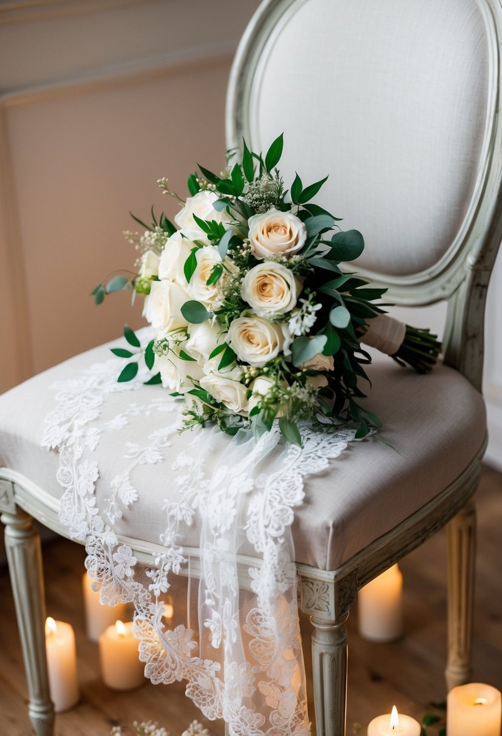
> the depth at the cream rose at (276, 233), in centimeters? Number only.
147.3
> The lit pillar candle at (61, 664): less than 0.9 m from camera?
Nope
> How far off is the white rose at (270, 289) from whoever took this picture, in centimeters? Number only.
146.7
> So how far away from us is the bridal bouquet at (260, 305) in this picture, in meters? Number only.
1.463
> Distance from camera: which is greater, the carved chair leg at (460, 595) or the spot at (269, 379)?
carved chair leg at (460, 595)
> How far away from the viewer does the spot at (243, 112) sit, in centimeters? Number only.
190.8
